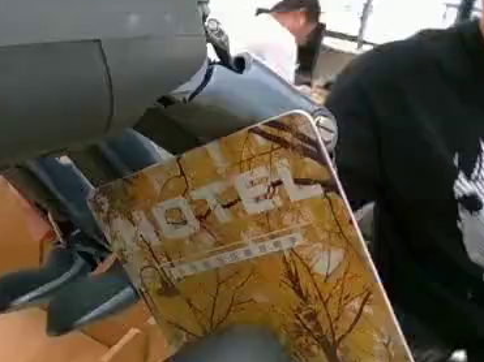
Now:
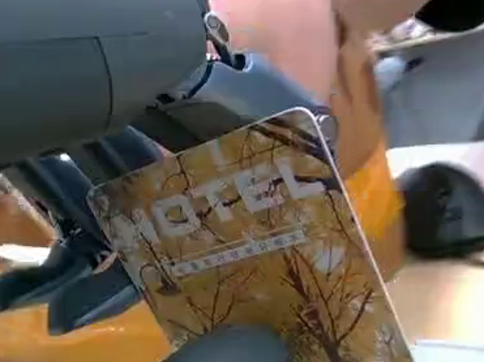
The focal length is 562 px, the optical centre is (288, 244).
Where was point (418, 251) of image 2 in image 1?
out of view
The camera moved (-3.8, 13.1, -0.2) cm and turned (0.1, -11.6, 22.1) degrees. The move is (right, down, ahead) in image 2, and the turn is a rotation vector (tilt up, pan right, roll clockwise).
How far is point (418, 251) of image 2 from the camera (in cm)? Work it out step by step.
Match in image 1: out of view, so can't triangulate
Depth ~ 33.5 cm
